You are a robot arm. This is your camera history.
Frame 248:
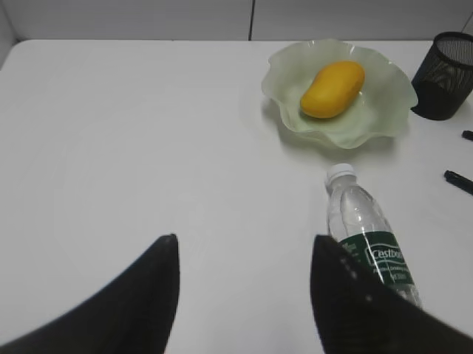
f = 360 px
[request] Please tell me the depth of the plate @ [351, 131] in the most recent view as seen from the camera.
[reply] 0.523 m.
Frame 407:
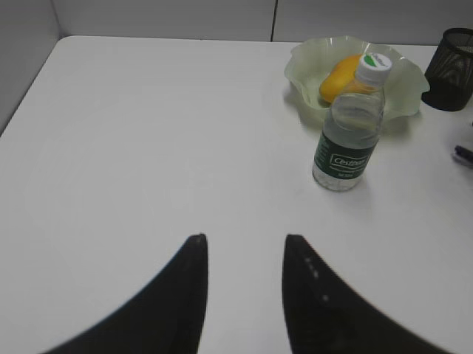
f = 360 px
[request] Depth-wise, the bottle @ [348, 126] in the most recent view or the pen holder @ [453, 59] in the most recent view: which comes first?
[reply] The bottle.
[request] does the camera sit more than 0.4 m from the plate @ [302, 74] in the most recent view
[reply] Yes.
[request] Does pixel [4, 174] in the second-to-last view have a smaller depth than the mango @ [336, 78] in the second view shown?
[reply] Yes.
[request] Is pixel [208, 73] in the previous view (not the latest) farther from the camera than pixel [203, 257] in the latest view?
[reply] Yes.
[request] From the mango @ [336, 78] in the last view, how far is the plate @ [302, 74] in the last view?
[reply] 0.060 m.
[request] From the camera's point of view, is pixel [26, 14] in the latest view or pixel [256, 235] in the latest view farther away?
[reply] Pixel [26, 14] in the latest view.
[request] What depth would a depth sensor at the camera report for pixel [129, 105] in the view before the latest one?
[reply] 0.531 m.
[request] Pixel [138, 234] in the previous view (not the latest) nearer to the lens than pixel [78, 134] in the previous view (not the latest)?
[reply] Yes.
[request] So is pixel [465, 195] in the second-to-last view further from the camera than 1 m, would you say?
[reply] No.
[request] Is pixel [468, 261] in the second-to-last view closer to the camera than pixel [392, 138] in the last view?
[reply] Yes.
